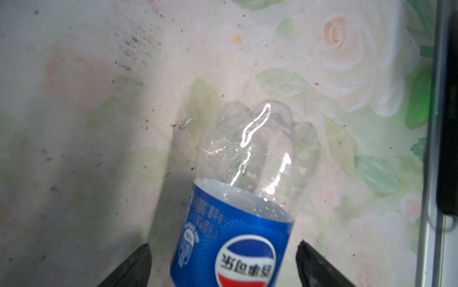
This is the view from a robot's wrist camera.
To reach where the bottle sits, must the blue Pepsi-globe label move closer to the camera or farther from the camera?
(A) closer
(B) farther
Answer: B
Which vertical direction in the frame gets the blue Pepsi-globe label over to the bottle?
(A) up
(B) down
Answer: A
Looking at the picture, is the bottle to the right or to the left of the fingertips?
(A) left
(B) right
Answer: B
